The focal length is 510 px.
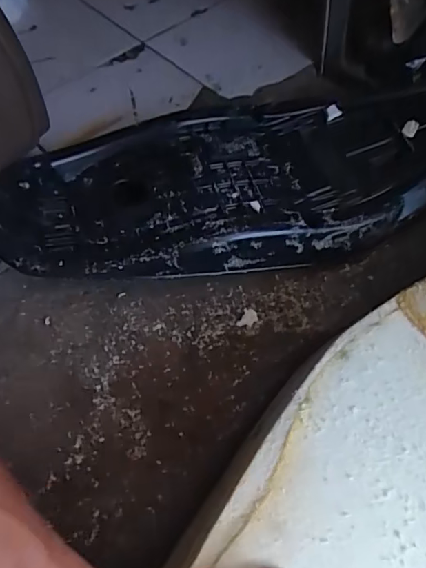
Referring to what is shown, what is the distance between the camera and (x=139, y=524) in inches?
20.74

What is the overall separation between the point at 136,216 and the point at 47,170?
0.485 feet

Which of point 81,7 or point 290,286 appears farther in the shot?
point 81,7

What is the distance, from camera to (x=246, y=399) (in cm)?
58.9

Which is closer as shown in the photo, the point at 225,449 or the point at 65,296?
the point at 225,449

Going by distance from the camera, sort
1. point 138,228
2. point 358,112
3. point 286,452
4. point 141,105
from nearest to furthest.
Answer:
point 286,452
point 138,228
point 358,112
point 141,105

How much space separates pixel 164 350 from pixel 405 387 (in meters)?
0.290

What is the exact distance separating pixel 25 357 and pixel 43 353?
2.4 cm

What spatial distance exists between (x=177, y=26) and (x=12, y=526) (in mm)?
989

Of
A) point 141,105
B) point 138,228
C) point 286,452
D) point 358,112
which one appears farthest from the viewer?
point 141,105

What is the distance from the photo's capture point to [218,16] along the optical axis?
101.3 centimetres

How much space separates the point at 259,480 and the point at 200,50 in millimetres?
845

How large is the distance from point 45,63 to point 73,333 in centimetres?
58.2

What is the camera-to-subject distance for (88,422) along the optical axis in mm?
591

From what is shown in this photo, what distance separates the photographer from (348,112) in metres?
0.769

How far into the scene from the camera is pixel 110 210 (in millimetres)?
661

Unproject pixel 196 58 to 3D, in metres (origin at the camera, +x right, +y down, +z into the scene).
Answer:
(-0.033, -0.455, 1.010)

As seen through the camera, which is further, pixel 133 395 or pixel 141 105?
pixel 141 105

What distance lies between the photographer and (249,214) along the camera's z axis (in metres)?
0.634

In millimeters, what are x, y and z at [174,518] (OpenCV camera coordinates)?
(-39, 240, 525)

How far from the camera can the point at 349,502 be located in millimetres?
424

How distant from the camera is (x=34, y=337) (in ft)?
2.168

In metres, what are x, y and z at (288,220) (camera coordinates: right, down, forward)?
(0.095, -0.080, 0.630)
